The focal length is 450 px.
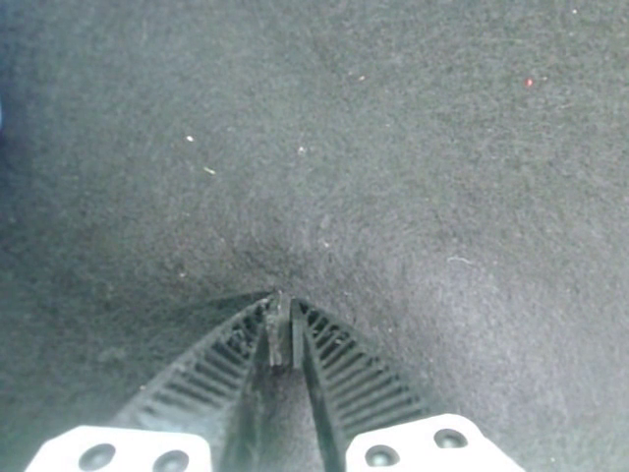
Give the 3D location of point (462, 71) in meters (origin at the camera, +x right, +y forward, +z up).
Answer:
(0.055, 0.160, 0.056)

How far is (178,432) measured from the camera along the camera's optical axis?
0.273 ft

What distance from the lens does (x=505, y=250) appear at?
161 millimetres

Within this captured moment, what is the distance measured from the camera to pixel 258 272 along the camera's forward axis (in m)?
0.143

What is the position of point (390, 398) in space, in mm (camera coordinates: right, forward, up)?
(16, 91, -34)

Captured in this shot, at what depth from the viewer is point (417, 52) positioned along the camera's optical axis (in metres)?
0.159

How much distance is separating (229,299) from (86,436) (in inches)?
2.65

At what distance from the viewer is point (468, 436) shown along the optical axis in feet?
0.266

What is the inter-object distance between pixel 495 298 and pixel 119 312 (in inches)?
4.97

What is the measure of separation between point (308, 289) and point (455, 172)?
7.0 cm

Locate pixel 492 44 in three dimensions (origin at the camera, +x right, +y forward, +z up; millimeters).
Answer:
(65, 159, 65)

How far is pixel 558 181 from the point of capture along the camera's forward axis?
164mm

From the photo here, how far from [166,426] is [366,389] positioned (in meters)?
0.040

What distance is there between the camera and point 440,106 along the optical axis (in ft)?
0.530

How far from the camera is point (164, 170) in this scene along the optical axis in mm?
140

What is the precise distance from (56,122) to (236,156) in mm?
55

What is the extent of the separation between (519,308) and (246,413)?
0.108m

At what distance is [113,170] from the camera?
5.45 inches
